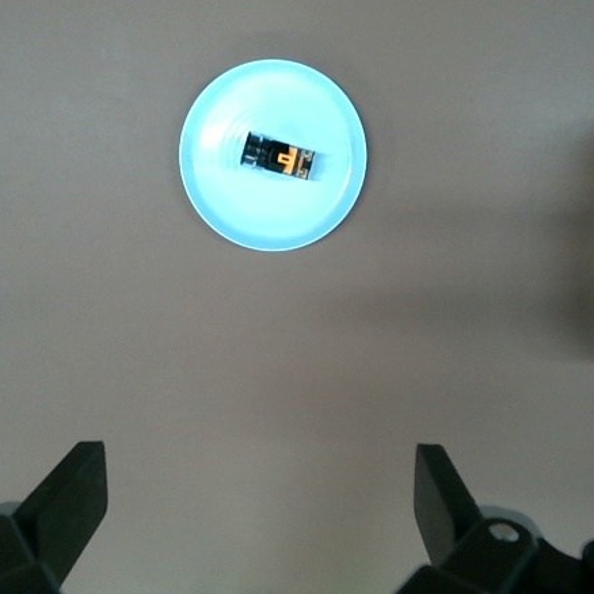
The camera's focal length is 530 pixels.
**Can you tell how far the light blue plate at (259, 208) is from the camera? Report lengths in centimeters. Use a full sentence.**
The distance from the camera to the light blue plate at (259, 208) is 54.4cm.

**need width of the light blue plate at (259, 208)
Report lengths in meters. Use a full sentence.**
The breadth of the light blue plate at (259, 208) is about 0.184m.

